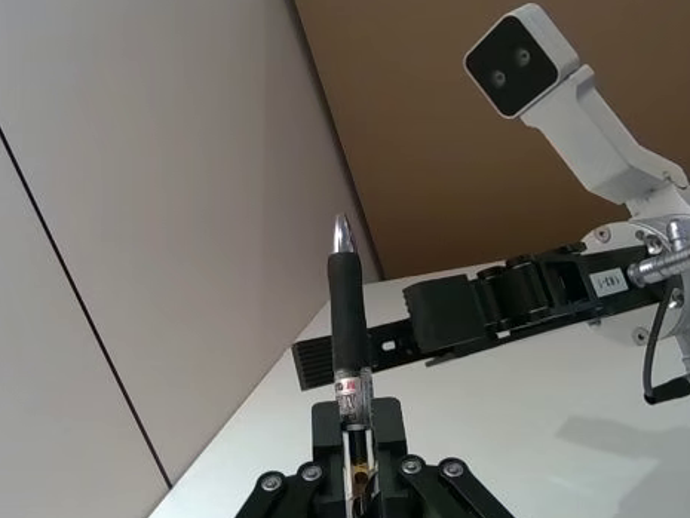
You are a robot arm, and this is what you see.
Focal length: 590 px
the surface at (368, 128) compared to the surface at (583, 397), nearer: The surface at (583, 397)
the surface at (245, 447) distance from viewpoint: 0.584 m
more distant of the surface at (307, 368) / the surface at (169, 499): The surface at (169, 499)
the surface at (169, 499) ↔ the surface at (307, 368) distance: 0.375 m
the surface at (309, 109) camera range: 0.965 m
distance from camera to the surface at (597, 472): 0.417 m
